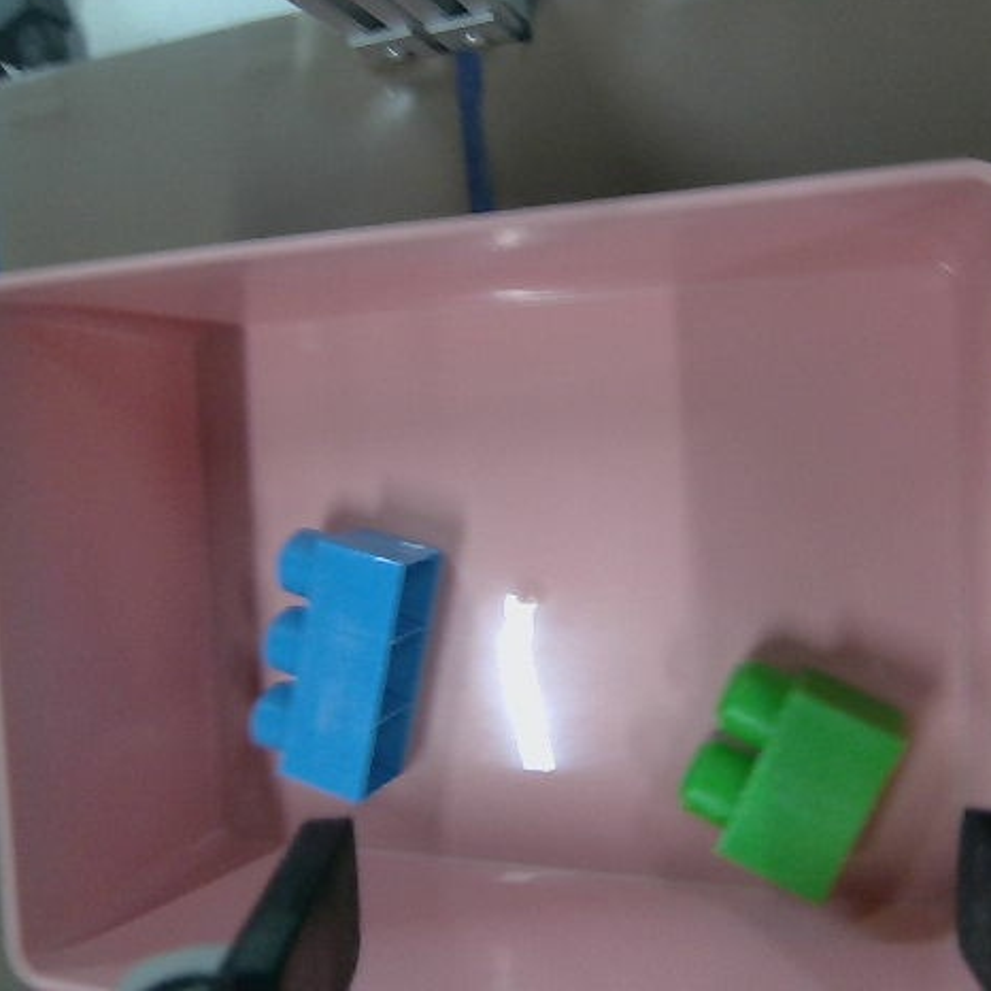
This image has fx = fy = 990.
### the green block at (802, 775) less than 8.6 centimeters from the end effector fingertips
No

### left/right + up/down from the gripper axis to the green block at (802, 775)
Right 6.0 centimeters and down 5.5 centimeters

